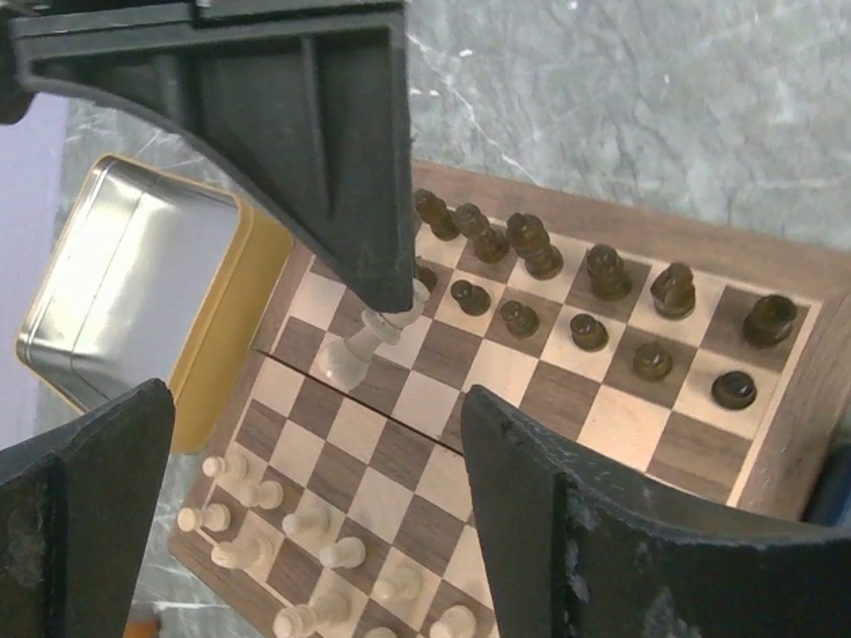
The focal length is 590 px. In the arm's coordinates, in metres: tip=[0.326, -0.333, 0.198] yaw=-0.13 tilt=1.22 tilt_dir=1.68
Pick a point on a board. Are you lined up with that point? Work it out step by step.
Board: pixel (741, 457)
Going straight down, the gripper lands at: (509, 441)
Gap right in the picture ≈ 0.095 m
Gap up in the picture ≈ -0.009 m
Picture right, in the arm's axes = (cos(yaw), sin(yaw)) = (cos(-0.13), sin(-0.13)) = (0.992, -0.130)
Picture up, in the arm's axes = (-sin(yaw), cos(yaw)) = (0.130, 0.992)
Move = gap right × picture right + gap up × picture up = 0.095 × (0.992, -0.130) + (-0.009) × (0.130, 0.992) = (0.093, -0.021) m
New position = tip + move = (0.326, -0.333) + (0.093, -0.021) = (0.419, -0.354) m
Length of the move = √(0.093² + (-0.021)²) = 0.095 m
Lined up (within 0.02 m)? 0.095 ≥ 0.02, so no
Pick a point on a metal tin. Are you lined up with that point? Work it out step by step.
Metal tin: pixel (171, 253)
Going straight down, the gripper lands at: (509, 441)
Gap right in the picture ≈ -0.271 m
Gap up in the picture ≈ 0.158 m
Picture right, in the arm's axes = (cos(yaw), sin(yaw)) = (cos(-0.13), sin(-0.13)) = (0.992, -0.130)
Picture up, in the arm's axes = (-sin(yaw), cos(yaw)) = (0.130, 0.992)
Move = gap right × picture right + gap up × picture up = -0.271 × (0.992, -0.130) + 0.158 × (0.130, 0.992) = (-0.248, 0.192) m
New position = tip + move = (0.326, -0.333) + (-0.248, 0.192) = (0.078, -0.141) m
Length of the move = √((-0.248)² + 0.192²) = 0.314 m
Lined up (within 0.02 m)? 0.314 ≥ 0.02, so no
